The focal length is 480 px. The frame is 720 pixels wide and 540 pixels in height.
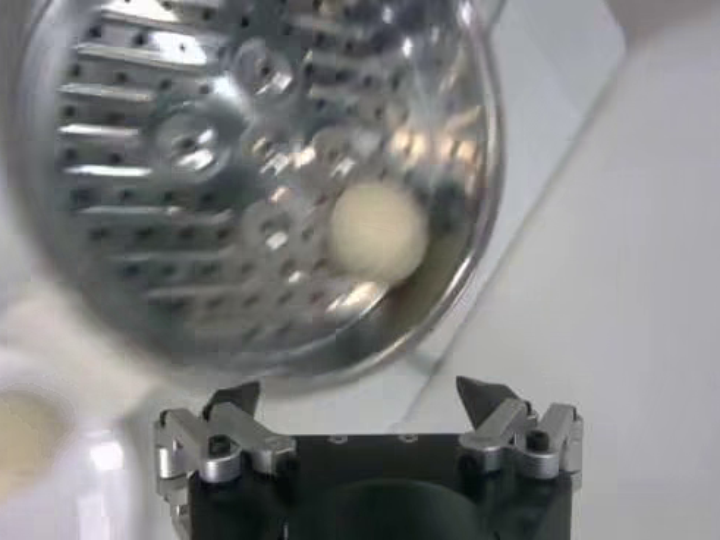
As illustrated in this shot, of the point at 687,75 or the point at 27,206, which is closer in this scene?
the point at 27,206

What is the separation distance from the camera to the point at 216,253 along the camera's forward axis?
1.044ft

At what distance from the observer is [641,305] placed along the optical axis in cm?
48.0

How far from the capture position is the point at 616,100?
27.14 inches

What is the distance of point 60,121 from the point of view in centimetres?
26.7

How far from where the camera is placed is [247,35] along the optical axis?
32.3 centimetres

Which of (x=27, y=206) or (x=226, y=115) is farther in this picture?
(x=226, y=115)

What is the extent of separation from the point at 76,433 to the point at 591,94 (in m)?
0.757

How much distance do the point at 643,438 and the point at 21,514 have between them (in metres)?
0.522

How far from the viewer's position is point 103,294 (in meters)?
0.260

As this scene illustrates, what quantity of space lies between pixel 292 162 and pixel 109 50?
13.0 cm

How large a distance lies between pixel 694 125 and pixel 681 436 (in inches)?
14.76

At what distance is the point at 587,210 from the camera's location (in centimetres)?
60.5

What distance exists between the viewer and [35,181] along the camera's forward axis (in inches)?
9.82

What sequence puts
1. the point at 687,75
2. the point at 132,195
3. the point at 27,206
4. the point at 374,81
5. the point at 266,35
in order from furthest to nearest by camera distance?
the point at 687,75 → the point at 374,81 → the point at 266,35 → the point at 132,195 → the point at 27,206

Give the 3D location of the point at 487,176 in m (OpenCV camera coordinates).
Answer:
(0.092, -0.067, 0.354)

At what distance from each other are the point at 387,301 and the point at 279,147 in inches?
5.32

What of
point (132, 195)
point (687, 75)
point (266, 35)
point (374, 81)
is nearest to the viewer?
point (132, 195)

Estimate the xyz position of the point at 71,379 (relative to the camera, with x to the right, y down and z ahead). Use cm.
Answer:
(-23.4, 8.8, 37.8)

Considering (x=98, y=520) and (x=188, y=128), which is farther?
(x=98, y=520)

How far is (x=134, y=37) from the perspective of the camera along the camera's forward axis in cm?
28.7

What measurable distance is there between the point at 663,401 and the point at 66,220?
0.467 meters

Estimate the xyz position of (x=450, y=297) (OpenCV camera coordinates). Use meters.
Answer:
(0.062, 0.019, 0.335)
